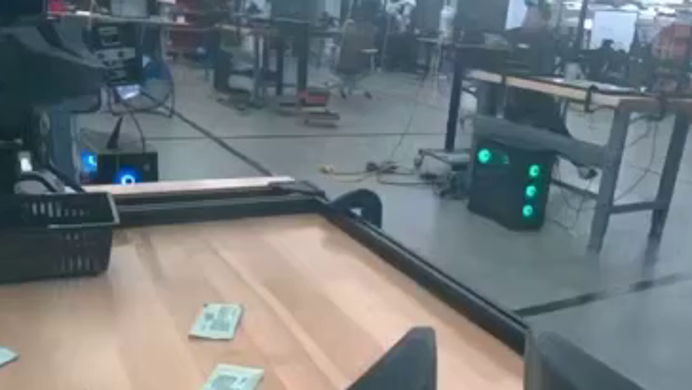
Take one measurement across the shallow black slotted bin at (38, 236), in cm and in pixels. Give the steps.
True size ≈ 7.1 cm
Edge pixels: (13, 201), (16, 280)
Apparent size = √((16 - 13)² + (280 - 201)²) = 79 px
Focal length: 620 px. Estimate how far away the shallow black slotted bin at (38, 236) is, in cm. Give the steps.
Depth = focal length × true size / apparent size = 620 × 7.1 / 79 = 55.7 cm
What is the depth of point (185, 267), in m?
0.62
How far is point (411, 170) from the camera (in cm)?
421.7
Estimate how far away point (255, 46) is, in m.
4.58
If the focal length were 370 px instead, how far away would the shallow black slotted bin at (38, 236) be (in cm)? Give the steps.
Depth = focal length × true size / apparent size = 370 × 7.1 / 79 = 33.3 cm
